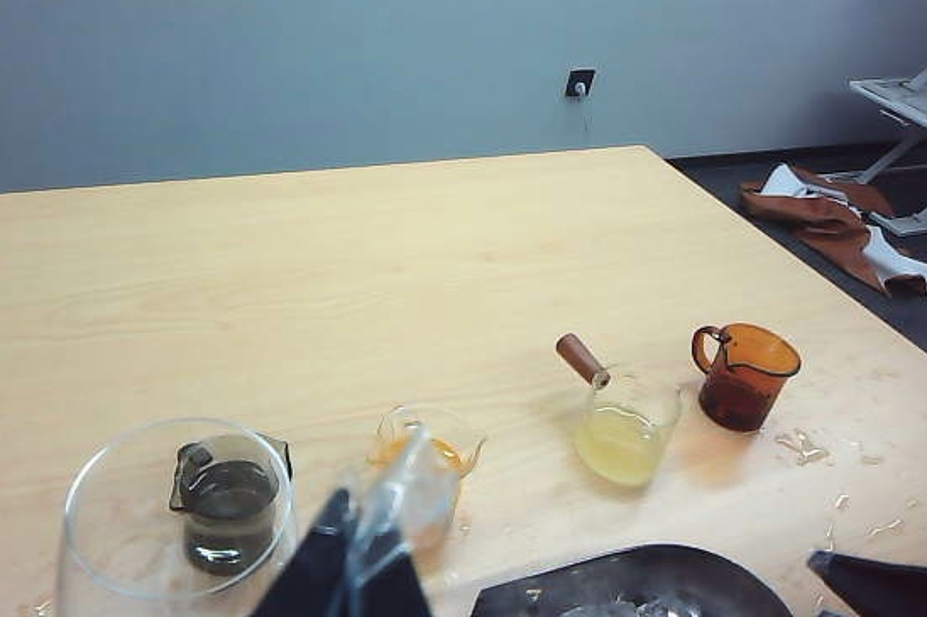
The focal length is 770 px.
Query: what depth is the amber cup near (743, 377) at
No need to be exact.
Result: 56 cm
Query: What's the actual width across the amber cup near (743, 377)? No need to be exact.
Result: 7 cm
